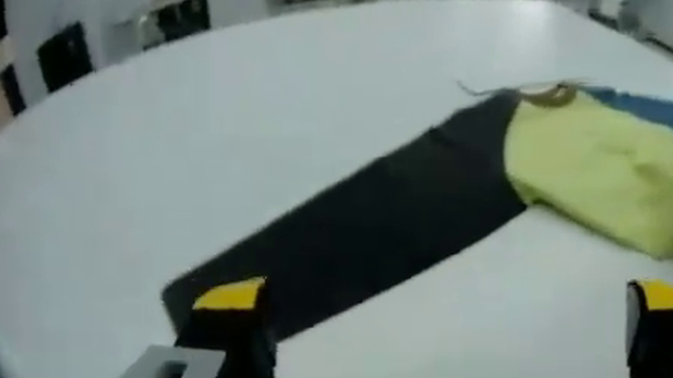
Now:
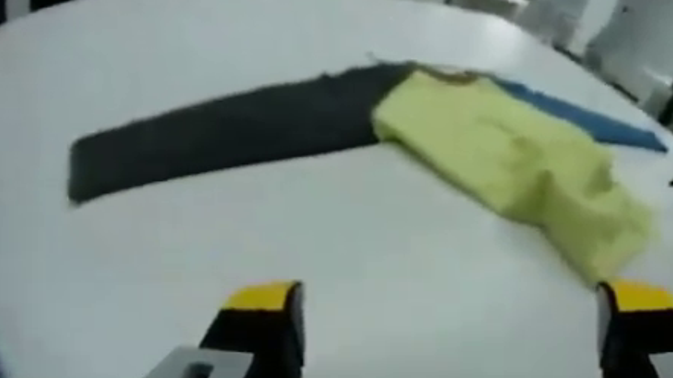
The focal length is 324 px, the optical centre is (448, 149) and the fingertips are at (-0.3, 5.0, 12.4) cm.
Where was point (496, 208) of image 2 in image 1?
[651, 255]
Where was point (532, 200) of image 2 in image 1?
out of view
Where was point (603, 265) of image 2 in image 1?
out of view
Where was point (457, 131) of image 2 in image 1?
[584, 170]
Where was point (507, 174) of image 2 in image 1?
[648, 212]
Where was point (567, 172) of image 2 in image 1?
out of view
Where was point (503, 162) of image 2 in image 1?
[639, 198]
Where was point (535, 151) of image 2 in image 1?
[668, 182]
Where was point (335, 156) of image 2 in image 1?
[490, 239]
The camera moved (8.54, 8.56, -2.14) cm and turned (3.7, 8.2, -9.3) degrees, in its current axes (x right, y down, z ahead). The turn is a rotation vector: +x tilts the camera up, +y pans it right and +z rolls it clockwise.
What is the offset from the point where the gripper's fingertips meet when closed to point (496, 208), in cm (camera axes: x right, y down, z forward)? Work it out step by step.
In image 1: (651, 255)
Lens distortion: too large to triangulate
Depth by eye ≈ 28.0 cm
Right of the camera = (x - centre x) · depth / focal length = (496 - 448) · 28.0 / 324 = 4.1 cm
Down from the camera = (y - centre y) · depth / focal length = (208 - 149) · 28.0 / 324 = 5.1 cm
Offset = (right, down, depth) - fingertips = (4.1, 5.1, 28.0) - (-0.3, 5.0, 12.4) = (4.4, 0.1, 15.6) cm
Would closing now pinch that exact spot? no
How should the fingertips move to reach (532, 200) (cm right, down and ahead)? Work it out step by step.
In image 1: out of view, so can't triangulate
Depth by eye ≈ 27.4 cm
Right of the camera ≈ 7.3 cm
Down from the camera ≈ 4.5 cm
Offset = (right, down, depth) - fingertips = (7.3, 4.5, 27.4) - (-0.3, 5.0, 12.4) = (7.6, -0.5, 15.0) cm
Would closing now pinch that exact spot? no
